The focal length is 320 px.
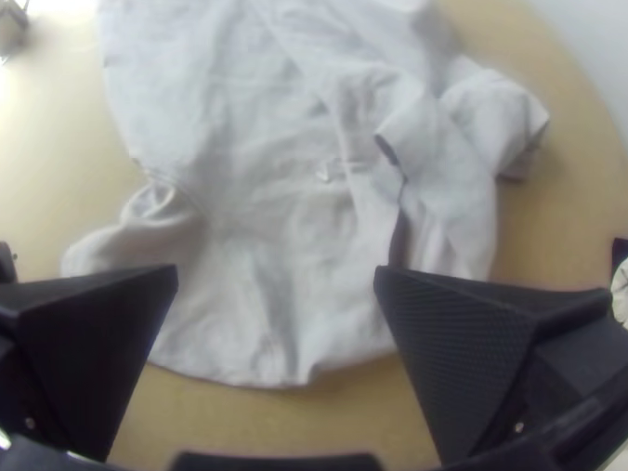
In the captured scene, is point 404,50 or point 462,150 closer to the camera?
point 462,150

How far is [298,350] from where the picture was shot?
0.213 metres

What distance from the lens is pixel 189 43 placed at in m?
0.244

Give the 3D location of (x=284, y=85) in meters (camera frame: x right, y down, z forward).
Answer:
(-0.023, -0.124, 0.244)

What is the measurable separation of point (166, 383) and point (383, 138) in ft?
0.747

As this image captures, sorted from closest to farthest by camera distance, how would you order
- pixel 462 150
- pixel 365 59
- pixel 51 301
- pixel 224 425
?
pixel 51 301
pixel 462 150
pixel 224 425
pixel 365 59

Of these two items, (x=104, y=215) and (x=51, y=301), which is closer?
(x=51, y=301)

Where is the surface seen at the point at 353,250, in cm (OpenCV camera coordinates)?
(2.8, 1.1, 23.0)

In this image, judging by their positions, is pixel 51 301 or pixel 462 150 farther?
pixel 462 150

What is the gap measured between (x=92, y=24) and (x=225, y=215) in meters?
0.298

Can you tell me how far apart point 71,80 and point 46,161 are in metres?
0.094

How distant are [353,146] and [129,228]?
0.172m

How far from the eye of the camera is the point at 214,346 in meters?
0.213

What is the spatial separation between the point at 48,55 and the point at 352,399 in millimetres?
479

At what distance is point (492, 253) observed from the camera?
0.176m

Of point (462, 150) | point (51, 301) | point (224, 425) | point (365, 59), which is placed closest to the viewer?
point (51, 301)

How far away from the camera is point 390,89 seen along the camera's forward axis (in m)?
0.219

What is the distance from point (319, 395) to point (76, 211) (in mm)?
246

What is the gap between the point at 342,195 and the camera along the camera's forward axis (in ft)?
0.769

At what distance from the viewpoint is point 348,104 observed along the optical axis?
23.1 centimetres

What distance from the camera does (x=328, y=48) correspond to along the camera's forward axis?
0.251 metres

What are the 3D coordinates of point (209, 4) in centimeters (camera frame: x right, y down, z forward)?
(-10.4, -23.8, 25.3)

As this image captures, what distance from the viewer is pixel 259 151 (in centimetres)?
23.4
